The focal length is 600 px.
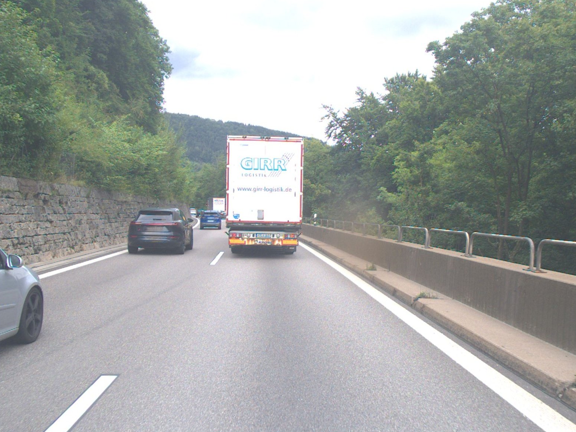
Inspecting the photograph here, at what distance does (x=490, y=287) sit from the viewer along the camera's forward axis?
28.6ft

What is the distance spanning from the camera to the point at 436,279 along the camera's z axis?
446 inches

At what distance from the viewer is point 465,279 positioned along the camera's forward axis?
9.76 metres

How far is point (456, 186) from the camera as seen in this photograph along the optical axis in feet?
101

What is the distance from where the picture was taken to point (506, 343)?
21.6 feet

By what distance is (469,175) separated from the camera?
28.7 m

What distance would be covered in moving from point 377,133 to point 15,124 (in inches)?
1747

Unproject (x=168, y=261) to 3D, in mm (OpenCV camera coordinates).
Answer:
(-3700, 1333, 18550)

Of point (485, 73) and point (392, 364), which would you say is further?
point (485, 73)

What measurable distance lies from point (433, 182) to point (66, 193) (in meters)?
19.4

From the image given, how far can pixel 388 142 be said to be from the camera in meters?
50.4

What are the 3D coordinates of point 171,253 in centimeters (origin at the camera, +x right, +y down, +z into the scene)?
(-430, 131, 2203)

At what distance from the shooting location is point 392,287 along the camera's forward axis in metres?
11.7

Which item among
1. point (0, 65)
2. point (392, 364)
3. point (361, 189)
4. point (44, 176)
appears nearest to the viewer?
point (392, 364)

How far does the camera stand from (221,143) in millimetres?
18966

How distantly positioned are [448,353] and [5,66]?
46.0ft

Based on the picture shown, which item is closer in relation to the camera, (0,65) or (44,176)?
(0,65)

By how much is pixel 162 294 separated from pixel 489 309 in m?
5.89

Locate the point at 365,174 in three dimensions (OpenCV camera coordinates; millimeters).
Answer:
(7013, -3520, 53899)

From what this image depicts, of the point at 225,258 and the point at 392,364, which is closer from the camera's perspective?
the point at 392,364

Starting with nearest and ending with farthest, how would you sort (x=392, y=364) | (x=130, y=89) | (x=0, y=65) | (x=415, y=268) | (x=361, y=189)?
1. (x=392, y=364)
2. (x=415, y=268)
3. (x=0, y=65)
4. (x=361, y=189)
5. (x=130, y=89)

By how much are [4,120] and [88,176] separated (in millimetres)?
8419

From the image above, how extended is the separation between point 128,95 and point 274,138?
54340 millimetres
